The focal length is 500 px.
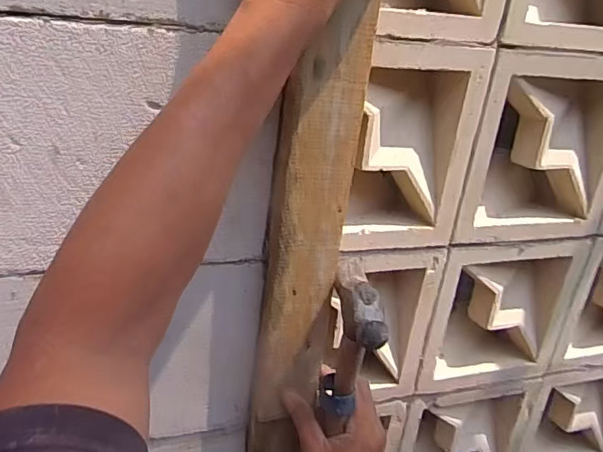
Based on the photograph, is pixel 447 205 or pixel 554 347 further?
pixel 554 347

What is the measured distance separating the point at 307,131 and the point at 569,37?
273 mm

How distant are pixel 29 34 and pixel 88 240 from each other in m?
0.170

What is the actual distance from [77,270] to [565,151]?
1.705ft

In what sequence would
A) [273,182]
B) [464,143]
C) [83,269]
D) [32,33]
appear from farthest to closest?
[464,143]
[273,182]
[32,33]
[83,269]

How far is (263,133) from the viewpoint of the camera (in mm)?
413

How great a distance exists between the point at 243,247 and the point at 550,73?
1.084 ft

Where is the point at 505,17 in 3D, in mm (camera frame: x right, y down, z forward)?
(175, -184, 455)

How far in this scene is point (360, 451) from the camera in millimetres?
475

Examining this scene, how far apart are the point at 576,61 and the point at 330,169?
0.880 ft

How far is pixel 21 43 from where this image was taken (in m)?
0.311

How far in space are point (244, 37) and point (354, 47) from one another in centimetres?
11.9

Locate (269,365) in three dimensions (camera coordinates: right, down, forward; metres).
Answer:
(-0.035, 0.134, 0.492)

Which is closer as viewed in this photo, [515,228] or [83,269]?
[83,269]

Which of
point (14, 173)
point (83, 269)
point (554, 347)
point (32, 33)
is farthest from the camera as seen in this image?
point (554, 347)

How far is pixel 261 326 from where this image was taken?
19.25 inches

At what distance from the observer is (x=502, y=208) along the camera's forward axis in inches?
22.87

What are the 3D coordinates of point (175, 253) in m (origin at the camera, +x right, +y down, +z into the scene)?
(-0.072, 0.015, 0.272)

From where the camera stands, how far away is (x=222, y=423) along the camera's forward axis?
52.6 centimetres

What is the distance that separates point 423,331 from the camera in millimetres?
581

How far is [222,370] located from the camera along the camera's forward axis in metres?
0.500

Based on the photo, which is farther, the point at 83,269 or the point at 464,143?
the point at 464,143

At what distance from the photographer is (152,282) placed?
0.260 metres
